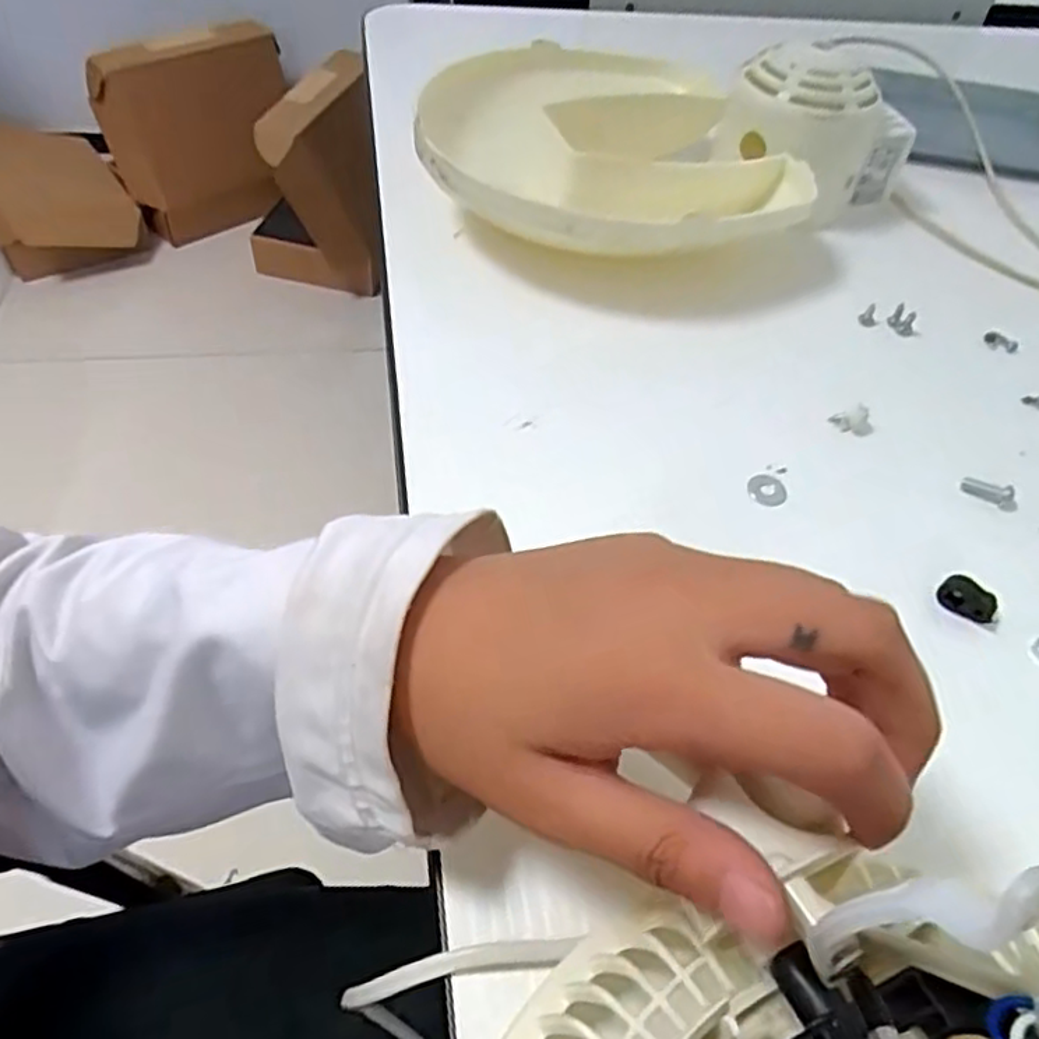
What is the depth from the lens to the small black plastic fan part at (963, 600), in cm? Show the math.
Edges: (938, 587), (996, 616)
Actual size parallel to the image plane ≈ 2.4 cm
Size in the image = √((996 − 938)² + (616 − 587)²) = 65 px
Focal length ≈ 800 px
Distance = focal length × actual size ÷ size in the image = 800 × 2.4 ÷ 65 = 29.5 cm
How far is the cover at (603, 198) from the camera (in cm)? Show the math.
Edges: (415, 122), (816, 190)
Actual size parallel to the image plane ≈ 22.4 cm
Size in the image = √((816 − 415)² + (190 − 122)²) = 407 px
Distance = focal length × actual size ÷ size in the image = 800 × 22.4 ÷ 407 = 44.0 cm
